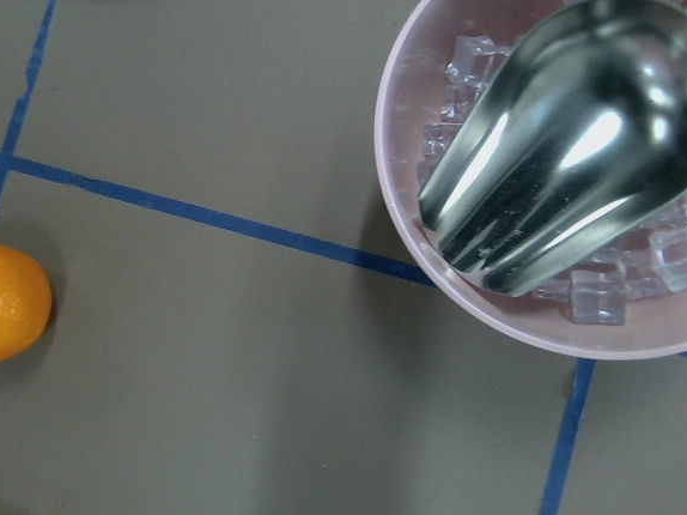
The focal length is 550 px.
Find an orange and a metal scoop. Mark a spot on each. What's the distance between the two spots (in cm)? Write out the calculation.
Orange: at (8, 297), depth ≈ 32.9 cm
Metal scoop: at (600, 122), depth ≈ 25.2 cm
Offset in the image plane ≈ 32.8 cm
Depth offset = 32.9 − 25.2 = 7.7 cm
Straight-line distance = √(offset in the image plane² + depth offset²) = √(32.8² + 7.7²) = 33.7 cm
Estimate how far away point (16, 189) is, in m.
0.385
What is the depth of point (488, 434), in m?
0.332
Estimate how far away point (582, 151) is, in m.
0.258
